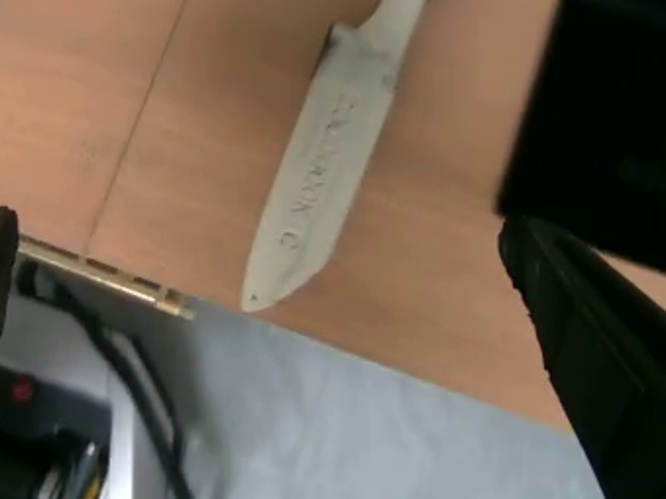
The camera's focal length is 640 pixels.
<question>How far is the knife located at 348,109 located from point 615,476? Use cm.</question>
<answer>Somewhere around 27.9cm.</answer>
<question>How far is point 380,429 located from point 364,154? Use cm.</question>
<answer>Somewhere around 83.5cm.</answer>
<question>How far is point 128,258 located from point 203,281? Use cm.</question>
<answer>Somewhere around 4.3cm.</answer>
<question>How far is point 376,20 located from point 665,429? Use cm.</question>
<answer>Somewhere around 31.4cm.</answer>
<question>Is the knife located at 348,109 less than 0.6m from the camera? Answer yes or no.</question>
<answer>Yes</answer>
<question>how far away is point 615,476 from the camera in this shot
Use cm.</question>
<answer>9.9cm from the camera.</answer>
